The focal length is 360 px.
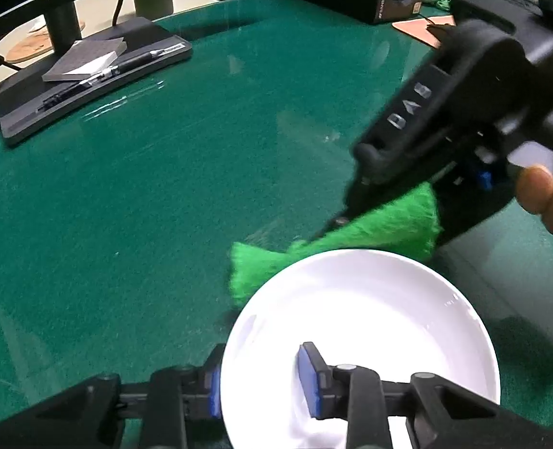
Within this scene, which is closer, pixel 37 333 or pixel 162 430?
pixel 162 430

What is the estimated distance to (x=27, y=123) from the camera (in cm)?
27.5

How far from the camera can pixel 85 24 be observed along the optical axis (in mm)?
594

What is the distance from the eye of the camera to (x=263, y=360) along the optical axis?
137mm

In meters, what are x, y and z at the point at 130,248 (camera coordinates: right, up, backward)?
(-0.090, -0.013, -0.208)

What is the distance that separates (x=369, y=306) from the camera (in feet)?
0.51

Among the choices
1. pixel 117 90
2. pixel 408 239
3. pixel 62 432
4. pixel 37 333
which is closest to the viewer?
pixel 62 432

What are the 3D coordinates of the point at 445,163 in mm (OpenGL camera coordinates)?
(75, 29, -146)

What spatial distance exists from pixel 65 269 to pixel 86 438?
0.559 feet

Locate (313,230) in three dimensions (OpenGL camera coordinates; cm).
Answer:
(2.3, -0.4, -22.1)

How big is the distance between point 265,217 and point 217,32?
0.31 m

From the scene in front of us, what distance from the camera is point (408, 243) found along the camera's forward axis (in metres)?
0.15

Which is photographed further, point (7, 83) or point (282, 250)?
point (7, 83)

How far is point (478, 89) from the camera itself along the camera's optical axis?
119 mm

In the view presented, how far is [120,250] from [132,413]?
141 mm

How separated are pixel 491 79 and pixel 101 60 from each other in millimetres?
358

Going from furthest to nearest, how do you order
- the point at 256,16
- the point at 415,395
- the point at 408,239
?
the point at 256,16
the point at 408,239
the point at 415,395

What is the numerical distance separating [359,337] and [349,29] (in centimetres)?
42.8

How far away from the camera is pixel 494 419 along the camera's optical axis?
6.1cm

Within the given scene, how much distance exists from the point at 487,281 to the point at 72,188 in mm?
302

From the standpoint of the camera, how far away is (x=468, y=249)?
0.720 ft

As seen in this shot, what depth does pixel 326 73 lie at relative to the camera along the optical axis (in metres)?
0.34

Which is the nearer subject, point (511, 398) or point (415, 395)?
point (415, 395)
